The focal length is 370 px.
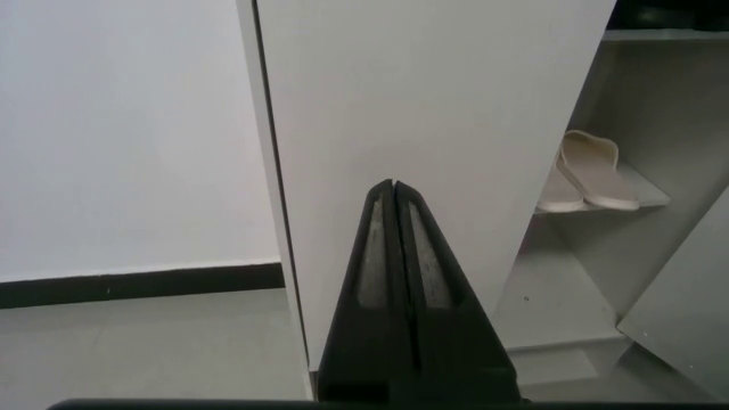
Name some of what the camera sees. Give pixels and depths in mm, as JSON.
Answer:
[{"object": "floor", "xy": [136, 341], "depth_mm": 638}]

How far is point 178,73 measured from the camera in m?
0.467

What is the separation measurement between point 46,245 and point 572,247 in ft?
2.898

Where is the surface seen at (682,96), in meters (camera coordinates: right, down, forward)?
(0.369, -0.129, 0.429)

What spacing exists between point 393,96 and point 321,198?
9.2 centimetres

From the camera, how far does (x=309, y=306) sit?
0.360 m

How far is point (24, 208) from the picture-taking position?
0.566 meters

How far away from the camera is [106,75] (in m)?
0.462

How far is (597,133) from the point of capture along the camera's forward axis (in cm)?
57.1

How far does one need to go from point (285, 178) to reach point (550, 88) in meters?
0.193

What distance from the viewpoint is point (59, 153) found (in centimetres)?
51.8

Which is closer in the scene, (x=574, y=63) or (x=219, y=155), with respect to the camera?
(x=574, y=63)

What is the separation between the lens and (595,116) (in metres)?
0.577

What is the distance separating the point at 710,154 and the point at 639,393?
0.420 metres

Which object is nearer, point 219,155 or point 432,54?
point 432,54

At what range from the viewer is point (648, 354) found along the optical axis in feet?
2.116

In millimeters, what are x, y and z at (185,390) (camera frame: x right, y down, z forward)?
(-279, 285, 581)

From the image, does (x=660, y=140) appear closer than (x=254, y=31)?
No
